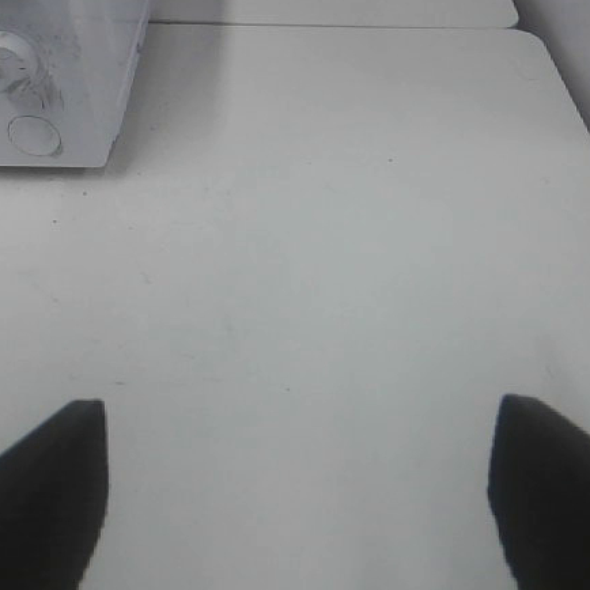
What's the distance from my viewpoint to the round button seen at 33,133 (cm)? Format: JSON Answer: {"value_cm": 48.9}
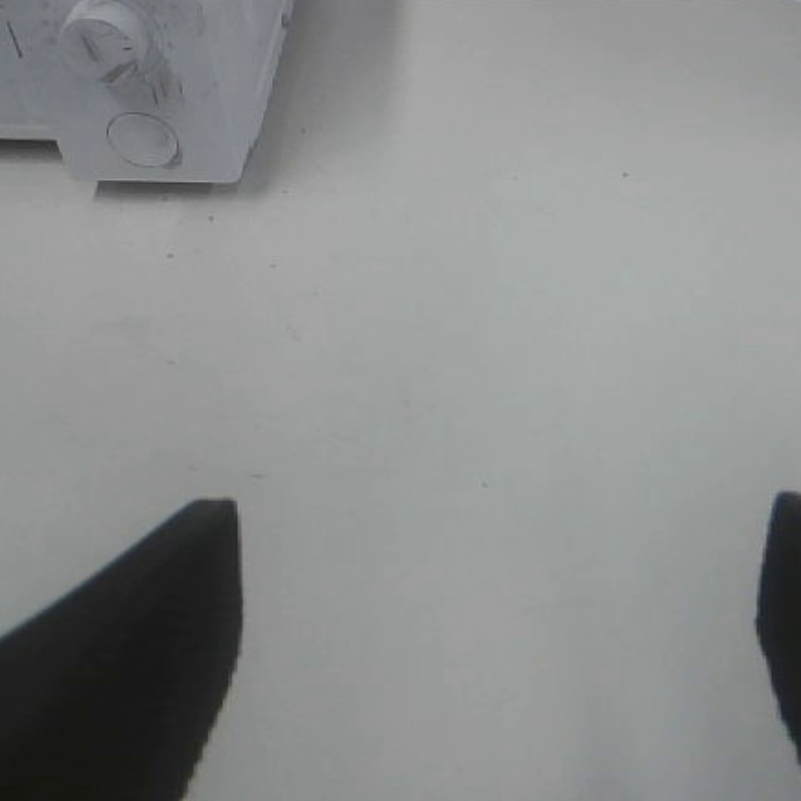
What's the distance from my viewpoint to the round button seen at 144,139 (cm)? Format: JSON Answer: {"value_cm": 48.9}
